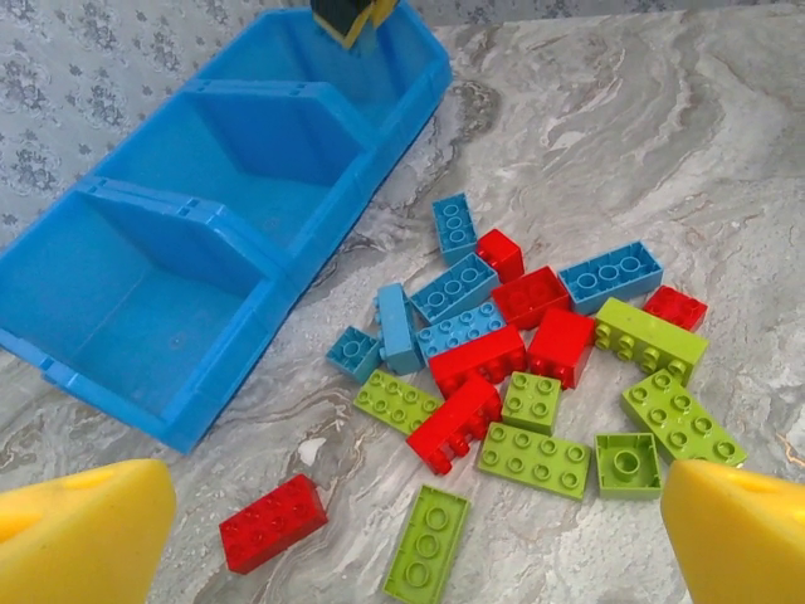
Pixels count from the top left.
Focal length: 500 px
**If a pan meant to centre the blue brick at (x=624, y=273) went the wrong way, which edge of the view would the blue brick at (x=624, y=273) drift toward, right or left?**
right

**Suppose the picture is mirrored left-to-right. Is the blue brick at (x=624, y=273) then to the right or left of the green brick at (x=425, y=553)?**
left

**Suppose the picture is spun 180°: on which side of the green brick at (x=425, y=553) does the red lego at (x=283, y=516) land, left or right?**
right

